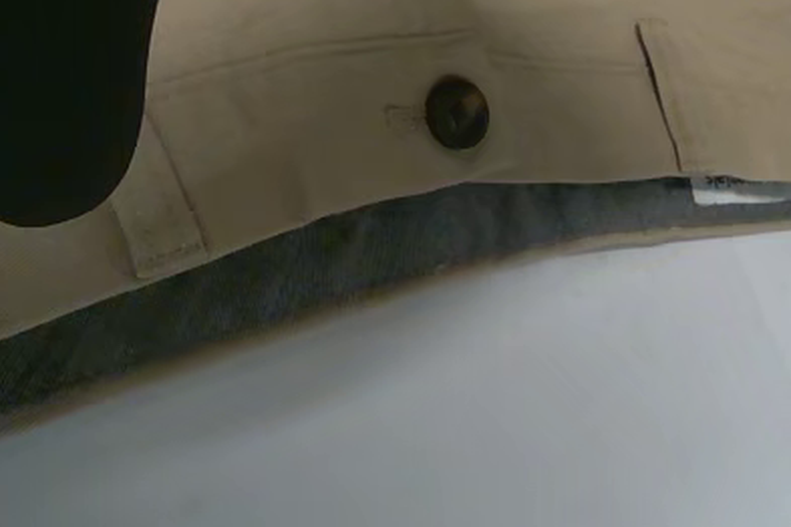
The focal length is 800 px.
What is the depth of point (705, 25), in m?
0.281
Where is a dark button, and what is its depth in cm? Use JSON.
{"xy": [453, 103], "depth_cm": 19.9}
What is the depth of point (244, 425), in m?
0.162
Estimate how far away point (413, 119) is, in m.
0.192
